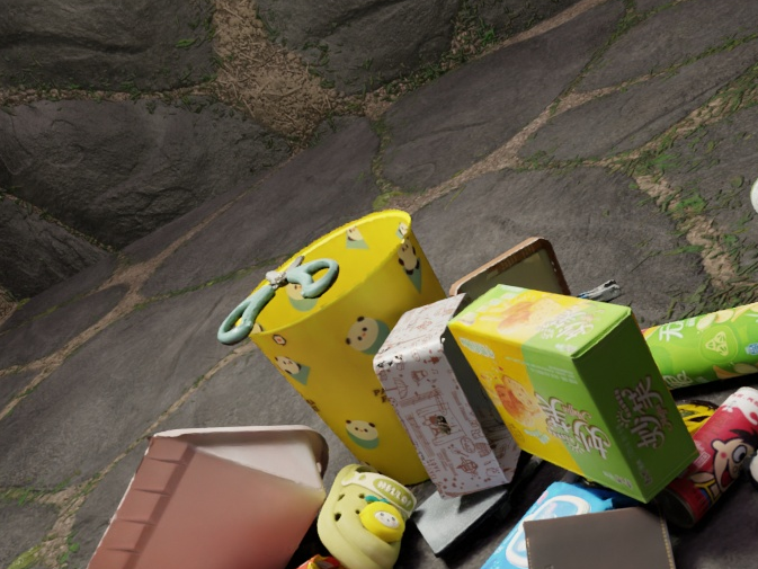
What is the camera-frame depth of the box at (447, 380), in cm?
109.7
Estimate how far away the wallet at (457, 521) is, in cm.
107.7
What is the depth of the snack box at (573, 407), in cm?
90.9
